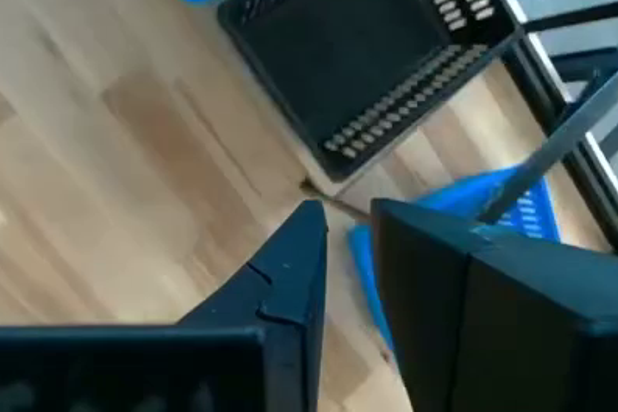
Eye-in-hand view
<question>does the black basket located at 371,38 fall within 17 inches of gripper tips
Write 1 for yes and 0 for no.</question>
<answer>1</answer>
